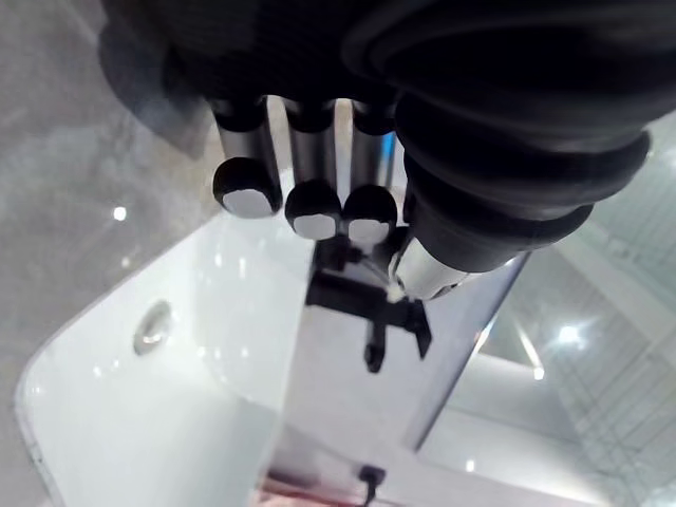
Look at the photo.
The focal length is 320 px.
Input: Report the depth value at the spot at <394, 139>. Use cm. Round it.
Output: 10 cm
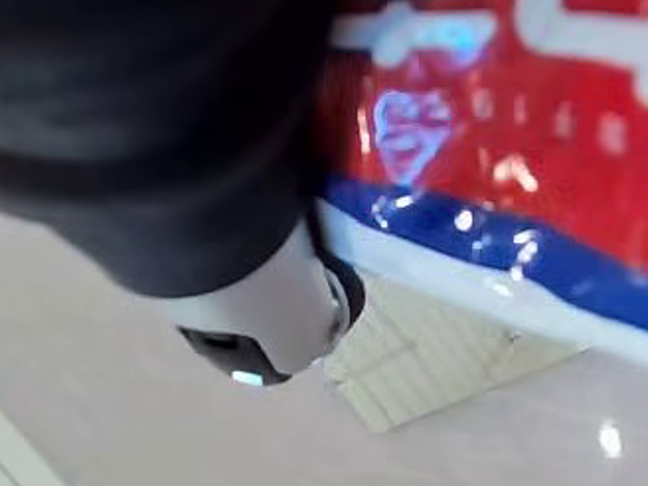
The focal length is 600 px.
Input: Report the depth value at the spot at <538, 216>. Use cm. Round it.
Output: 6 cm
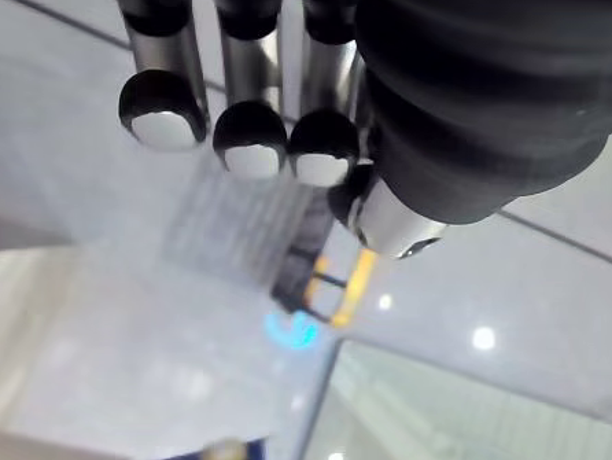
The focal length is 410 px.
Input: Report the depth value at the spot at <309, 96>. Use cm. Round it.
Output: 12 cm
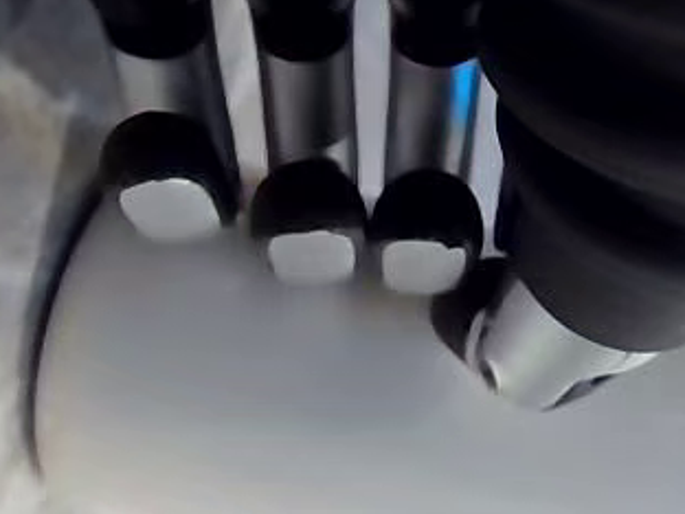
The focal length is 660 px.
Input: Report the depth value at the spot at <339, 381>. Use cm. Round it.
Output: 12 cm
